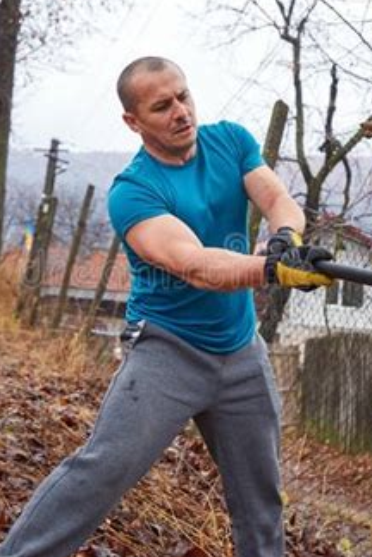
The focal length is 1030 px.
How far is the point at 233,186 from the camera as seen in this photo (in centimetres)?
304

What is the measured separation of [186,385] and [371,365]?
22.6 feet

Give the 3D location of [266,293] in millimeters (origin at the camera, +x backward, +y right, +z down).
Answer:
(-8701, 674, 123)

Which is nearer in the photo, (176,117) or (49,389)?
(176,117)

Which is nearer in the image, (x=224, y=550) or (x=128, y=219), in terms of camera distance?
(x=128, y=219)

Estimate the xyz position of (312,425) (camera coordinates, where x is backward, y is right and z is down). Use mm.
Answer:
(-10601, 1294, 1506)

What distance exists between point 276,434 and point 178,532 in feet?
4.13

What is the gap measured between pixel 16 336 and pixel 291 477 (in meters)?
4.52

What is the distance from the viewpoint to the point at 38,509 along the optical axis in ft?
9.05

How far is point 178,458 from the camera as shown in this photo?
555 centimetres

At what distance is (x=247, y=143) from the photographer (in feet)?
10.2

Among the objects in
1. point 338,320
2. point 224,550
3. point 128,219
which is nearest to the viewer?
point 128,219

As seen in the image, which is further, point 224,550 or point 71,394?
point 71,394

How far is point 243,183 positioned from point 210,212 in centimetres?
15

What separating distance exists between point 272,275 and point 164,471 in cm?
291

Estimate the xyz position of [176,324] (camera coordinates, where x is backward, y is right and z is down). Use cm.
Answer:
(-293, -3, 13)

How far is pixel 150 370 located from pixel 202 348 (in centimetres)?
17

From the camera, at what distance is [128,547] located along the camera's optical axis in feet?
12.8

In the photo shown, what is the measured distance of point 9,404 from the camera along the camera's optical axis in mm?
5758

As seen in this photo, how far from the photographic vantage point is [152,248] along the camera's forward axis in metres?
2.73

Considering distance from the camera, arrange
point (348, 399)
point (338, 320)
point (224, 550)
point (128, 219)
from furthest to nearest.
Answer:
point (338, 320), point (348, 399), point (224, 550), point (128, 219)

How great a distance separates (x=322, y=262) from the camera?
228 cm

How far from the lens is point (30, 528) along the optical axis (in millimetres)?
2749
